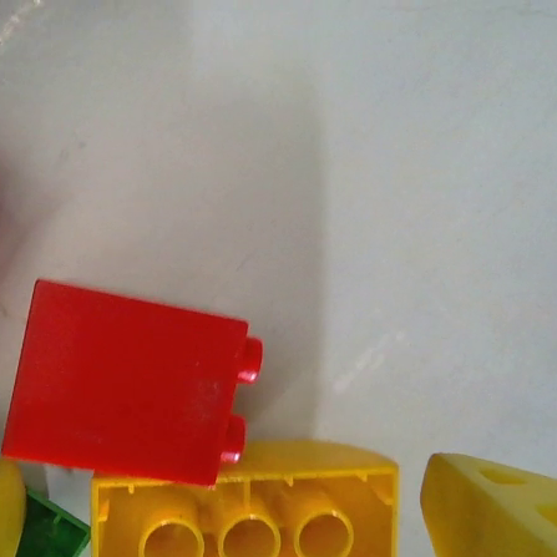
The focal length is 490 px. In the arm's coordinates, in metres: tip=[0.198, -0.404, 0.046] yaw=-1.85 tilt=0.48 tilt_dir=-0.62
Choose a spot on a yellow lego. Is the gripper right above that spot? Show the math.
Yellow lego: at (294, 522)
Where the gripper would land: (221, 480)
Offset right in the image ≈ 0.015 m
Offset up in the image ≈ -0.010 m
Image right, in the arm's axes = (cos(yaw), sin(yaw)) = (cos(-1.85), sin(-1.85)) = (-0.276, -0.961)
Image up, in the arm's axes = (-sin(yaw), cos(yaw)) = (0.961, -0.276)
Move = offset right × image right + offset up × image up = 0.015 × (-0.276, -0.961) + (-0.010) × (0.961, -0.276) = (-0.014, -0.012) m
New position = tip + move = (0.198, -0.404) + (-0.014, -0.012) = (0.184, -0.416) m
Distance to move = √((-0.014)² + (-0.012)²) = 0.018 m
Lined up (within 0.02 m)? 0.018 < 0.02, so yes
